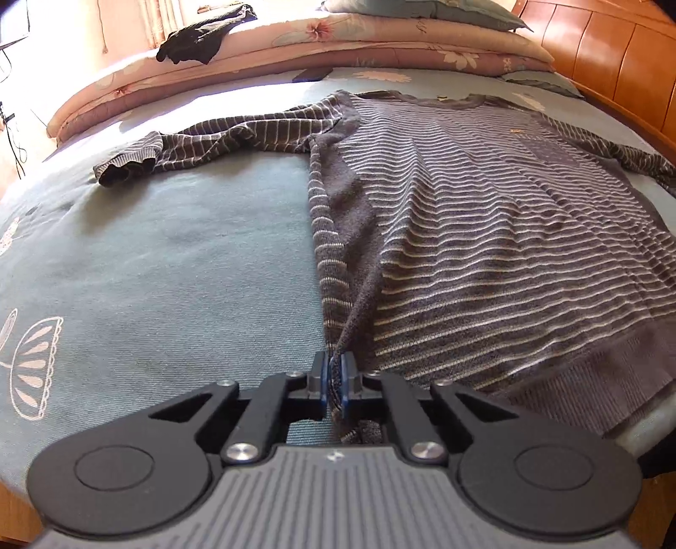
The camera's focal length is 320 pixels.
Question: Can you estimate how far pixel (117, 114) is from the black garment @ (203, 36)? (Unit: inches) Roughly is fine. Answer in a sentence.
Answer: Measured point to point, the black garment @ (203, 36) and pixel (117, 114) are 16in apart.

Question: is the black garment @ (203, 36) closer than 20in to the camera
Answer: no

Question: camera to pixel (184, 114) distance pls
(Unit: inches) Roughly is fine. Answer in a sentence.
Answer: Pixel (184, 114) is at a depth of 22in.

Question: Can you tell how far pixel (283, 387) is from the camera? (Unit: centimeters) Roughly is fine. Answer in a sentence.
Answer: The camera is separated from pixel (283, 387) by 10cm.

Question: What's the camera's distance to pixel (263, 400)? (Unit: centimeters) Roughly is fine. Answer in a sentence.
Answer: The depth of pixel (263, 400) is 9cm.

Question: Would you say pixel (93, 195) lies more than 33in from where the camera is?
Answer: no

